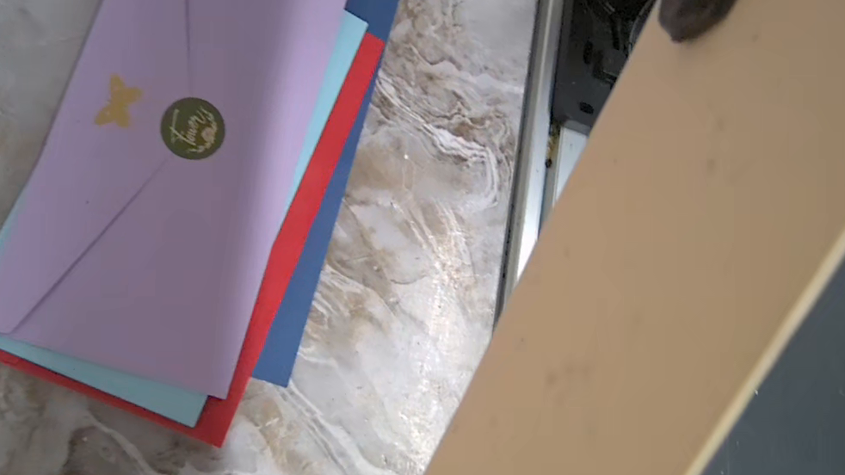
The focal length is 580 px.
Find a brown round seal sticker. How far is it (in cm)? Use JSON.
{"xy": [194, 127], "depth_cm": 28.7}
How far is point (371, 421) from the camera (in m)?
0.292
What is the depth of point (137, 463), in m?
0.258
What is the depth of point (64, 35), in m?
0.278
